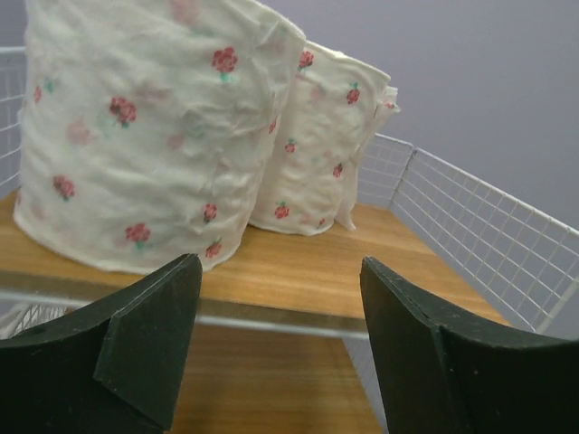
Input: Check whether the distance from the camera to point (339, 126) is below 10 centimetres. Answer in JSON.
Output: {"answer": false}
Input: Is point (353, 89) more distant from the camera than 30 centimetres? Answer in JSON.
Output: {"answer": false}
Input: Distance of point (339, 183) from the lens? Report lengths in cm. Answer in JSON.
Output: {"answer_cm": 23.1}
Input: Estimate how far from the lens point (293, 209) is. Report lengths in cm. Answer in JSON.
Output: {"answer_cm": 22.5}
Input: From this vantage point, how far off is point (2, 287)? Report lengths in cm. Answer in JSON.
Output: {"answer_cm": 12.6}
